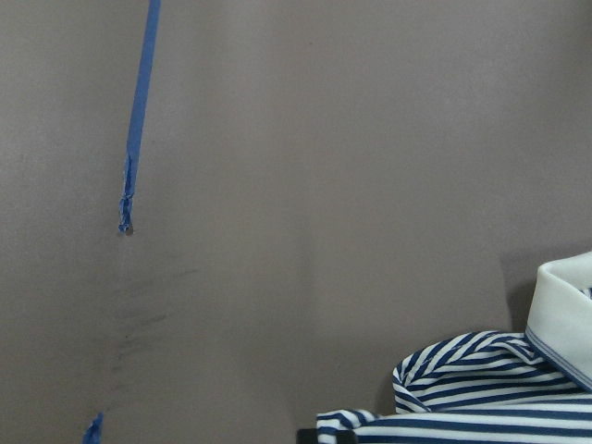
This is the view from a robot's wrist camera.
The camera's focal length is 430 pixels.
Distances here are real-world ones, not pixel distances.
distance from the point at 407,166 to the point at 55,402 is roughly ten inches
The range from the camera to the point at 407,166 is eleven inches.
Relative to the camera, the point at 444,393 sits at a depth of nine inches.
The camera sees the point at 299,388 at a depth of nine inches.
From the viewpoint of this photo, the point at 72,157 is twelve inches away.
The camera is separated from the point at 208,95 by twelve inches.
